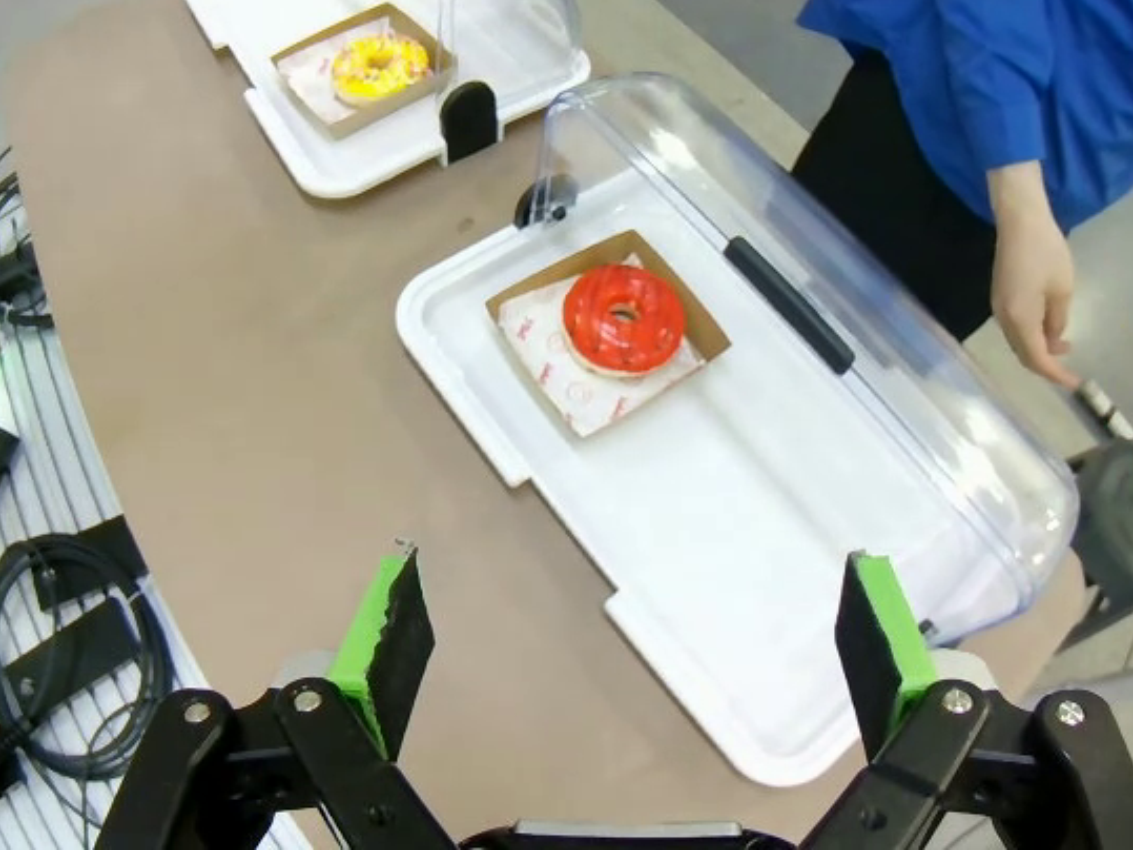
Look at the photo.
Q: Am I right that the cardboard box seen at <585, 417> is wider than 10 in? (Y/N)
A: N
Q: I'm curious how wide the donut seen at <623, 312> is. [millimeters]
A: About 90 mm
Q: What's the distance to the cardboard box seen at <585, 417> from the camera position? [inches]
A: About 21.7 in
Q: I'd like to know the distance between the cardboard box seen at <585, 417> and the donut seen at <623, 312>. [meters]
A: About 0.084 m
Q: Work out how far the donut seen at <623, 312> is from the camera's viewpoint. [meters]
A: About 0.570 m
